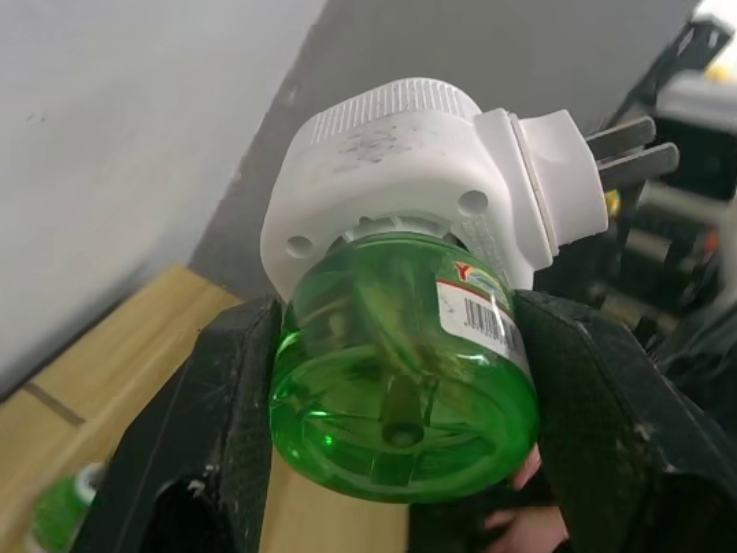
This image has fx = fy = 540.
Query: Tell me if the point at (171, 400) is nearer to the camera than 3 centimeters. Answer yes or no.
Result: no
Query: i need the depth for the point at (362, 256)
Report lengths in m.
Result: I'd say 0.089 meters.
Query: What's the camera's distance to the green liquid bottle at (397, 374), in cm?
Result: It's roughly 7.6 centimeters from the lens.
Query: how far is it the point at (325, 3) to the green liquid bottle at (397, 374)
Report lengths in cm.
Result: My estimate is 61.3 centimeters.
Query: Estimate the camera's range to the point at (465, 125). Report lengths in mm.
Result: Its depth is about 106 millimeters.
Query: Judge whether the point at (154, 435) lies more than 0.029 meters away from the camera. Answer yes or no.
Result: yes
